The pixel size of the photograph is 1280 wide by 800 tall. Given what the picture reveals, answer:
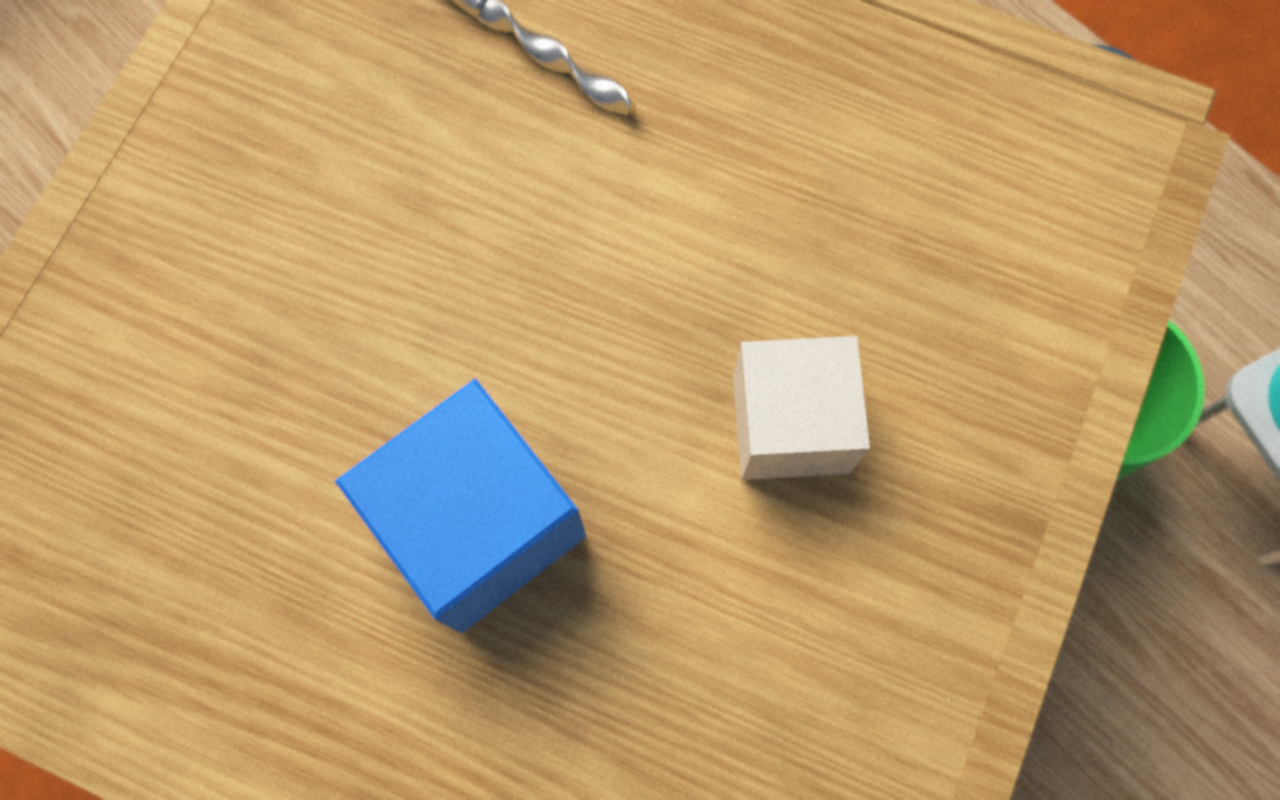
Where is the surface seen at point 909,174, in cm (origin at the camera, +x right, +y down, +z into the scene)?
(8.2, -6.8, 34.4)

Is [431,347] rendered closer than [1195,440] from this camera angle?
Yes

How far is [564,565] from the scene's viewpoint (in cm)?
31.1

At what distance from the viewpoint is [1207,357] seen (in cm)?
62.6

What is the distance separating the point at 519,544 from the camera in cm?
27.0

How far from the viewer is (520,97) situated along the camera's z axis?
0.35 meters

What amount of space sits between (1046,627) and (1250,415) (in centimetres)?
28.6

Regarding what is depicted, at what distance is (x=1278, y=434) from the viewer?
523 mm

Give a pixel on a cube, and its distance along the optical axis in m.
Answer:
(799, 407), 0.292 m

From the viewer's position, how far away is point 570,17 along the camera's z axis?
1.180ft

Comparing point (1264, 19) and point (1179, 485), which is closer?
point (1179, 485)

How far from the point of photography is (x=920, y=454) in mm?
319

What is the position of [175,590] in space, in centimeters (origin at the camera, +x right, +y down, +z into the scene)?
(-12.7, 5.2, 31.0)

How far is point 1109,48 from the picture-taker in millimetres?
612

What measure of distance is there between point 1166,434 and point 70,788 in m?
1.25

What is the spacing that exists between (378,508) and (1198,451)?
49.7 cm

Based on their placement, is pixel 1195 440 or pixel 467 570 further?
pixel 1195 440

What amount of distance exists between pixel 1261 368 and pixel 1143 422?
0.07 metres
